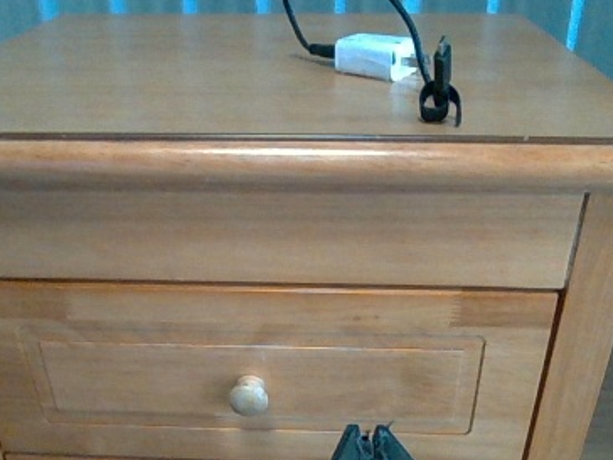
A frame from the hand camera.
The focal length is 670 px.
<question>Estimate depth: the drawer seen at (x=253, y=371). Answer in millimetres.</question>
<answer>Along the camera's viewing axis, the drawer seen at (x=253, y=371) is 440mm out.</answer>
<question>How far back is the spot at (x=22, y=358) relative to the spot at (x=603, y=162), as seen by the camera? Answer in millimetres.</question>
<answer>Relative to the spot at (x=603, y=162), the spot at (x=22, y=358) is further back by 92mm.</answer>
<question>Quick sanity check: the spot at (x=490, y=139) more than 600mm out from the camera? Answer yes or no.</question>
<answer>no</answer>
